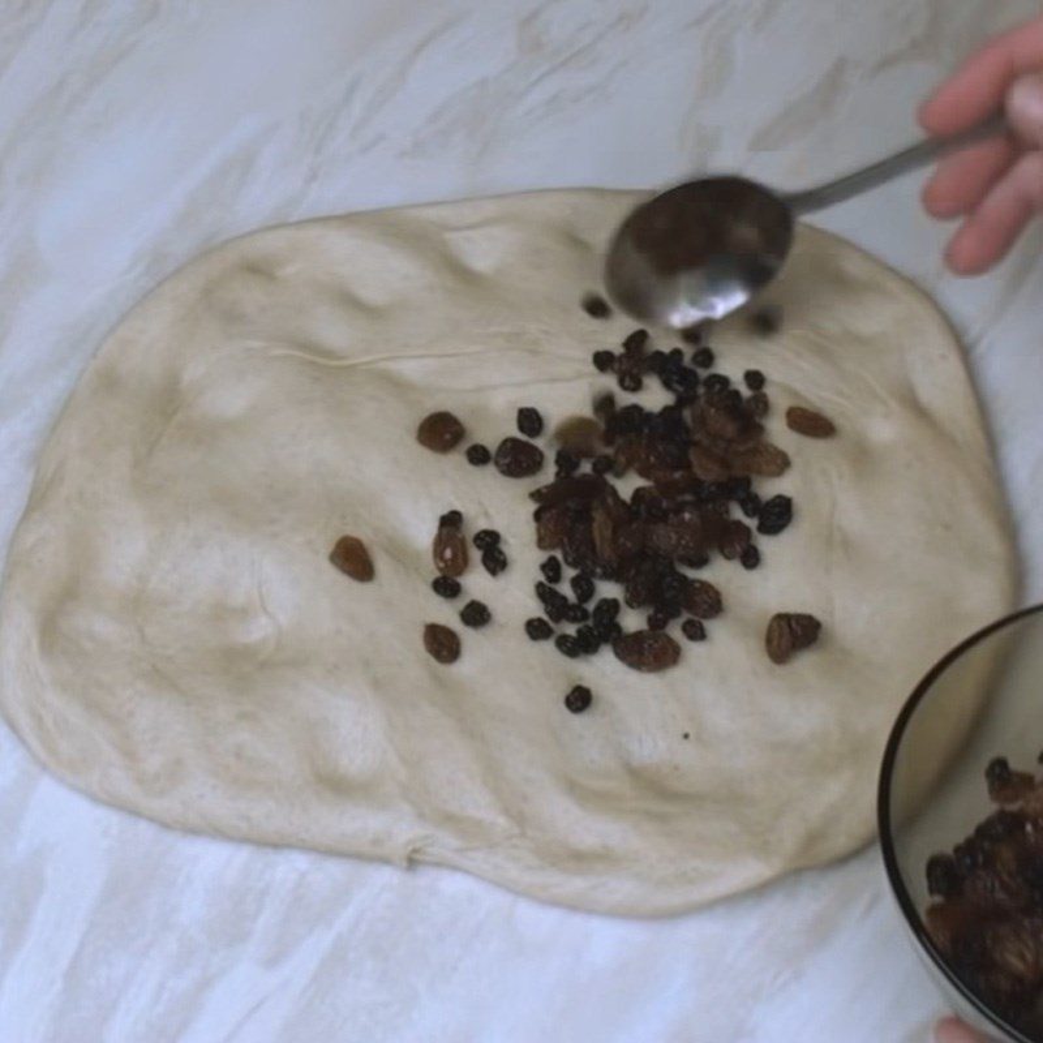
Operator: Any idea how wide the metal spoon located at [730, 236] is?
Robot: 1.5 inches.
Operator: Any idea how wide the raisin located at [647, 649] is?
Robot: 0.5 inches.
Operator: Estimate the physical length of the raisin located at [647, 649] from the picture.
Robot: 0.8 inches.
